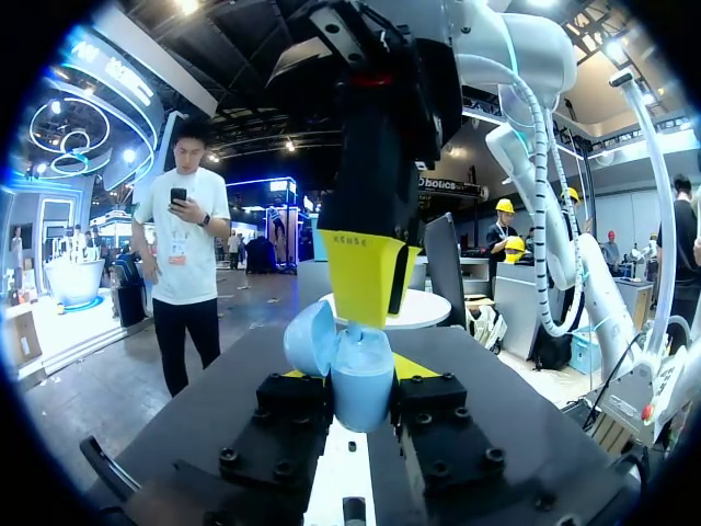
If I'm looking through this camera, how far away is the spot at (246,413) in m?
0.28 m.
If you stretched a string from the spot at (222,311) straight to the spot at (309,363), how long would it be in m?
3.42 m.
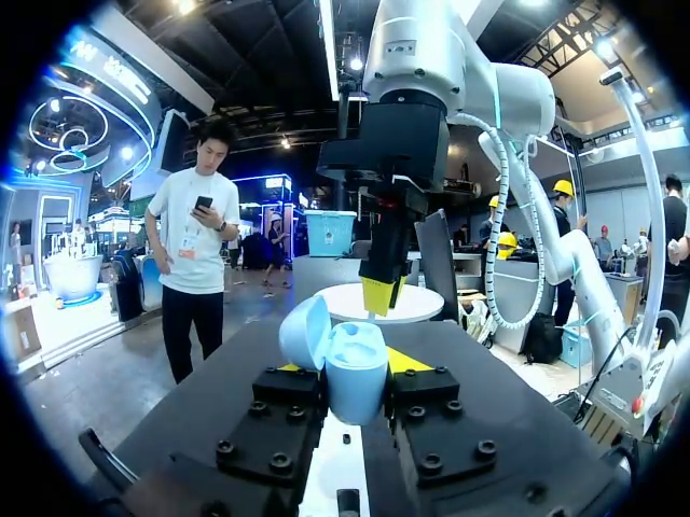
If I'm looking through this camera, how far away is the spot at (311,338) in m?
0.08 m.
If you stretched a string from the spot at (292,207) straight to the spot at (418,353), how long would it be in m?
5.91 m.
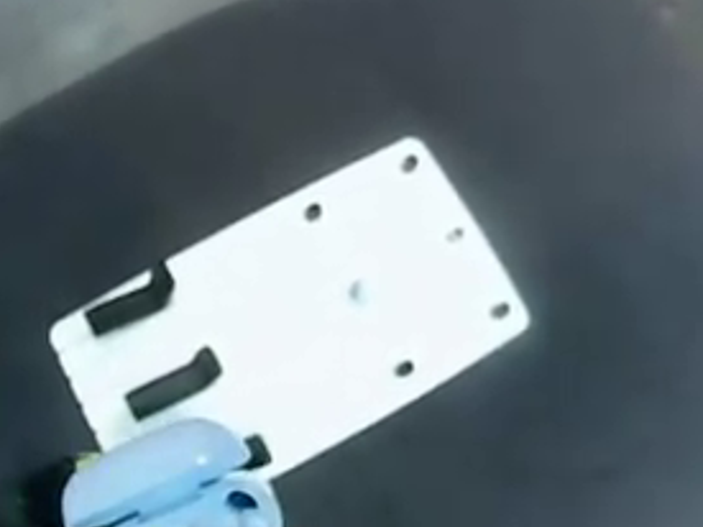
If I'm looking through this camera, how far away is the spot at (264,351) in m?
0.34 m.
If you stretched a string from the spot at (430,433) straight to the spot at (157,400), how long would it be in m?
0.18 m.
